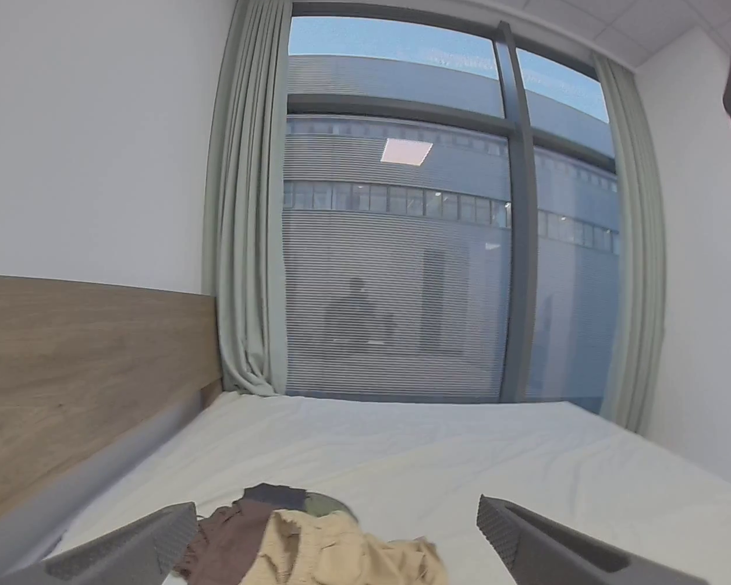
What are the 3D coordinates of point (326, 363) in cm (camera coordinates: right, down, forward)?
(-20.5, 37.1, 155.1)

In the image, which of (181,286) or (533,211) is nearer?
(181,286)

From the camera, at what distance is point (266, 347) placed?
4.396 feet

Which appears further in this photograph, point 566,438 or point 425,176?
point 425,176

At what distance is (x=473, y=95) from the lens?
178.6 cm

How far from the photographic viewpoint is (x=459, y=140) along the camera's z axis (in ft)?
5.71

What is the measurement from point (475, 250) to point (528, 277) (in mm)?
324

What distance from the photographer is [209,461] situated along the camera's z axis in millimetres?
656

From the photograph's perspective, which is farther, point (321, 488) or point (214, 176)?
point (214, 176)

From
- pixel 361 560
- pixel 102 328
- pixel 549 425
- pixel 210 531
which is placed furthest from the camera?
pixel 549 425

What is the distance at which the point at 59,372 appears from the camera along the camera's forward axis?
40.2cm

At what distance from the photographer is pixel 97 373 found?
0.52 m

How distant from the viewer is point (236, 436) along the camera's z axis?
842mm

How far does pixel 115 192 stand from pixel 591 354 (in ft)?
7.90

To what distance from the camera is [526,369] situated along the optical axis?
5.065 ft

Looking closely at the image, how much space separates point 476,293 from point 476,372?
452 mm

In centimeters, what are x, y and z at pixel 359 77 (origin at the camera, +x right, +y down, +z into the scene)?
(-0.7, -132.1, 169.7)

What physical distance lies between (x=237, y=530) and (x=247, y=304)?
1.05m

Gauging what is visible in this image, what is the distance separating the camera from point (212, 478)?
0.58 metres

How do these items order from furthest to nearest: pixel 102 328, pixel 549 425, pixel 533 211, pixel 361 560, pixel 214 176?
pixel 533 211
pixel 214 176
pixel 549 425
pixel 102 328
pixel 361 560

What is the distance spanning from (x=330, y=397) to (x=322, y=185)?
114.1 centimetres

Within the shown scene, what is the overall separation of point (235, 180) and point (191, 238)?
365 mm

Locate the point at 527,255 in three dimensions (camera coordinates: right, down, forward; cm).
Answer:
(89.4, -22.9, 160.8)
